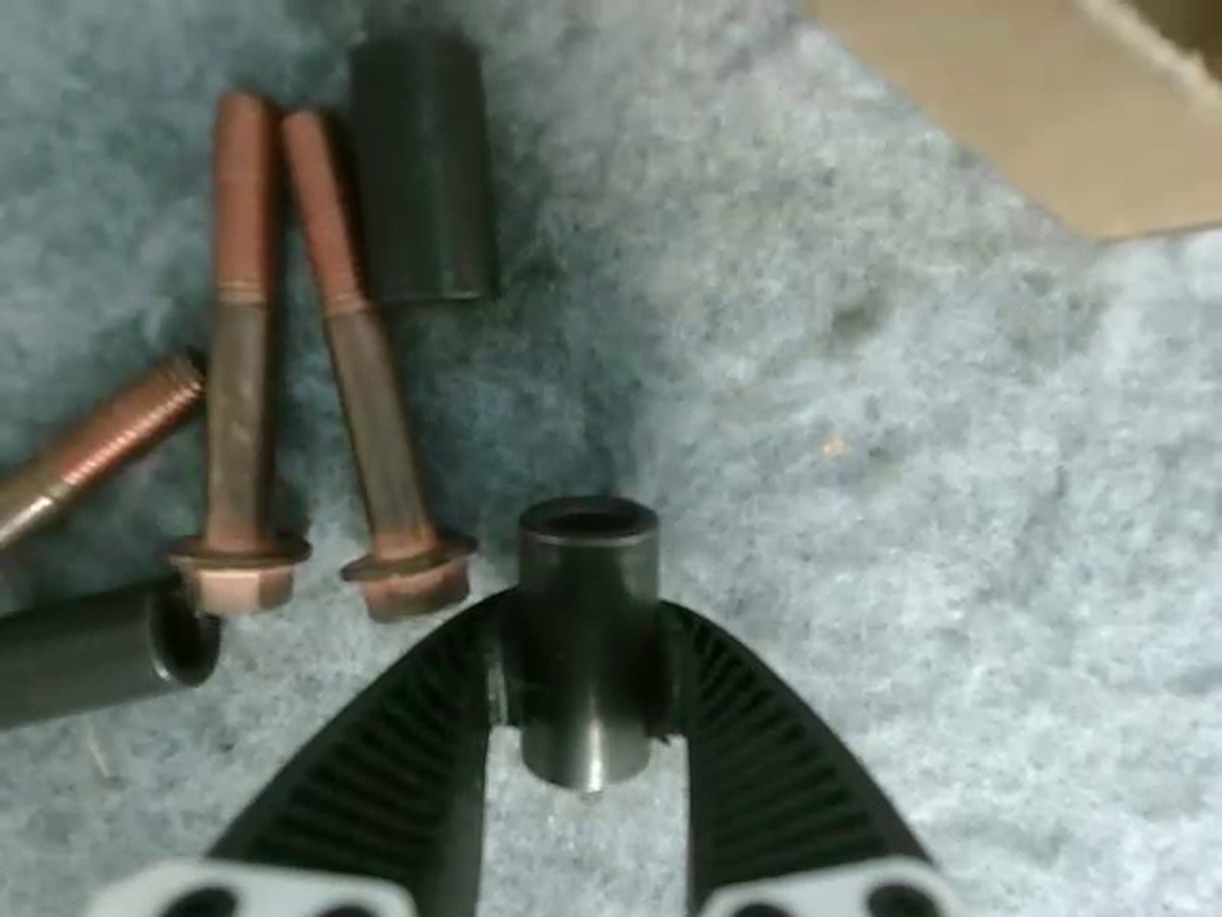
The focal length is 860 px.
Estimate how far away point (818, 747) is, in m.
0.095
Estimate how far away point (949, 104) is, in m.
0.118
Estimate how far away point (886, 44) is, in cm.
11.5
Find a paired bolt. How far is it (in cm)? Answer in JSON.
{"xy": [239, 423], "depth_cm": 12.6}
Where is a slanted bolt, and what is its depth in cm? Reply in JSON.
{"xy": [105, 446], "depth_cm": 13.1}
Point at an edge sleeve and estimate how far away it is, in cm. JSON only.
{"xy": [86, 656], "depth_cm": 13.0}
